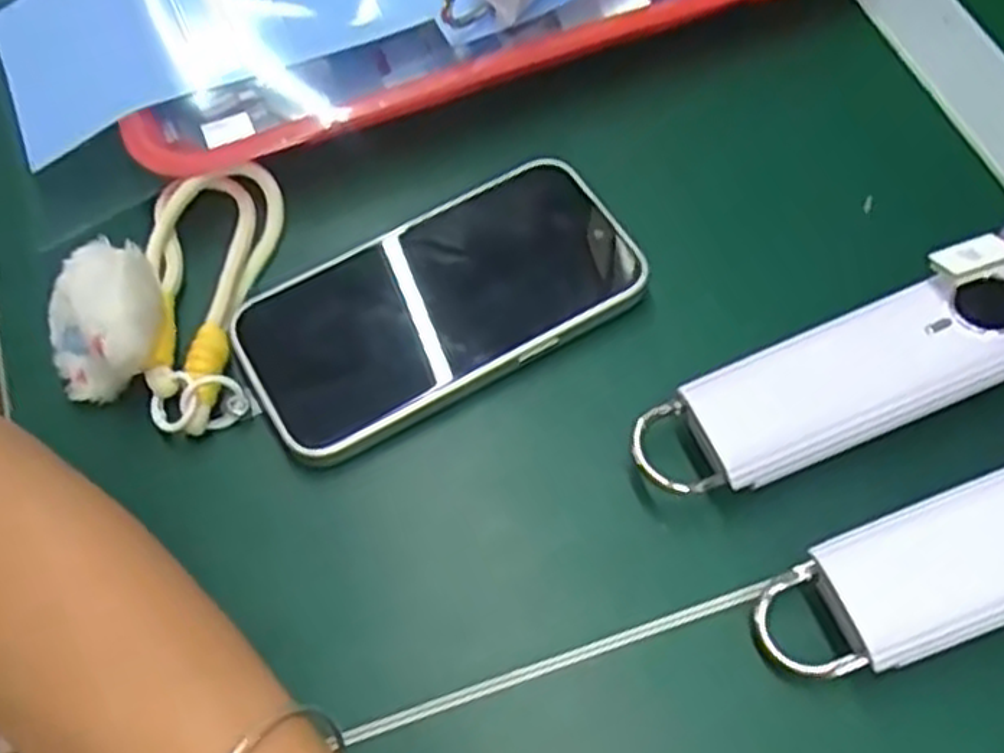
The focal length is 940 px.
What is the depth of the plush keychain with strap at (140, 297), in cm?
33.6
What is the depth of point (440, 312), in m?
0.34
